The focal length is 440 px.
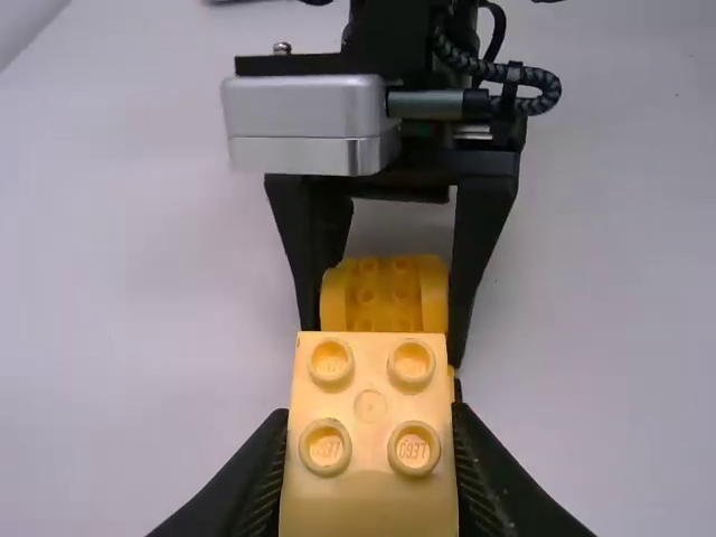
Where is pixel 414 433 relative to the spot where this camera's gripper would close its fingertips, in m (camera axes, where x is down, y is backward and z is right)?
(-0.005, 0.014, 0.008)

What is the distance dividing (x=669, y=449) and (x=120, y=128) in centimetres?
40.1

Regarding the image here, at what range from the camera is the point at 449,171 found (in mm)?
156

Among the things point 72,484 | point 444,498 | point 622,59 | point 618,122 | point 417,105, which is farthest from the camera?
point 622,59

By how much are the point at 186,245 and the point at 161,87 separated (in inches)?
7.31

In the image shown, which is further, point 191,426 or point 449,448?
point 191,426

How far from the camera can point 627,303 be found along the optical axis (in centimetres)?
20.0

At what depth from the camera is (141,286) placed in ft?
0.81

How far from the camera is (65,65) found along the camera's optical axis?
415 mm

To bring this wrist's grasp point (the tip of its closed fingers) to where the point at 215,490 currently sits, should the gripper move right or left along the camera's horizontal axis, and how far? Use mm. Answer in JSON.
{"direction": "left", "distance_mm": 22}

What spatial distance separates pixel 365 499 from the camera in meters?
0.08

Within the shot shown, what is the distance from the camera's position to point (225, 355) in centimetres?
21.6

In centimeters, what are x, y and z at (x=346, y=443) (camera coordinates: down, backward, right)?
(3.1, -7.9, -0.4)

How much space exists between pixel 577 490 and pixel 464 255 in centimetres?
9.8

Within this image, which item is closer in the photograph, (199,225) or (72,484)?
(72,484)

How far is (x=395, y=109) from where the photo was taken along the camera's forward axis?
13.9 centimetres

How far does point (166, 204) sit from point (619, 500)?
0.29m

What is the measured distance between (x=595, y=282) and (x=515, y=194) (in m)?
0.09

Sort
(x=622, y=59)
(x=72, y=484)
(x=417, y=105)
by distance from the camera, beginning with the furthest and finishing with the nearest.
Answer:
(x=622, y=59)
(x=72, y=484)
(x=417, y=105)

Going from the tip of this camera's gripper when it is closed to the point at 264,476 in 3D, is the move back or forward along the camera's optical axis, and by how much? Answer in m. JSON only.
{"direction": "back", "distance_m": 0.027}

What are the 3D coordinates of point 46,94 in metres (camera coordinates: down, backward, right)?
(-0.160, -0.388, -0.288)

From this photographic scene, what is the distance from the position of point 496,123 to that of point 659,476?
143 millimetres

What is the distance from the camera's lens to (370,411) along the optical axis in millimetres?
84

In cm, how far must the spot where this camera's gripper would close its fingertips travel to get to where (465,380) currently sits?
10.6

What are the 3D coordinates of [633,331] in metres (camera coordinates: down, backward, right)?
(0.026, -0.192, 0.118)

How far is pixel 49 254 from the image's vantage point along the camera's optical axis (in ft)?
0.90

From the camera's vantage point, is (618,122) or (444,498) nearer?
(444,498)
